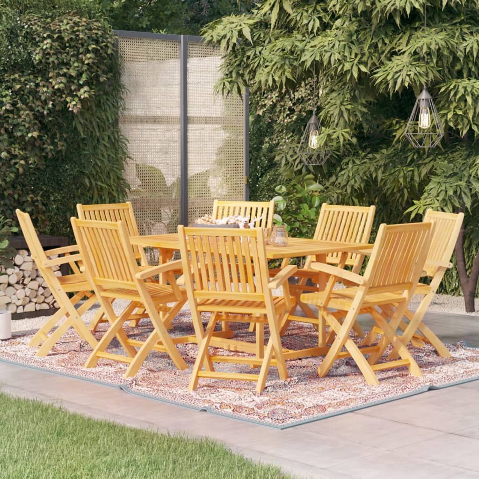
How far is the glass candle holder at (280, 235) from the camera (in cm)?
604.3
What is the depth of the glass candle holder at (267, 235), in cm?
628.5
